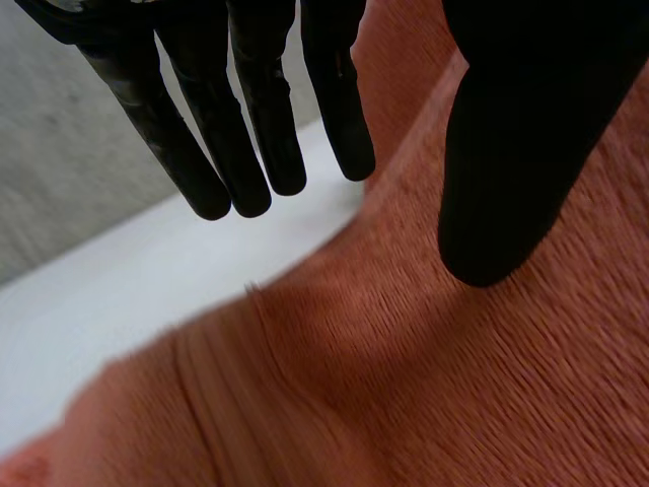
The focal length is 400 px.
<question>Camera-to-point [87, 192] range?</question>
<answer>Maybe 0.522 m.</answer>
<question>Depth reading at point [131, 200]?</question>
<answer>0.566 m or so.</answer>
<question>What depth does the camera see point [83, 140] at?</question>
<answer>Looks like 0.514 m.</answer>
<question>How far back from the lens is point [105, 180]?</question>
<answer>Estimated at 0.539 m.</answer>
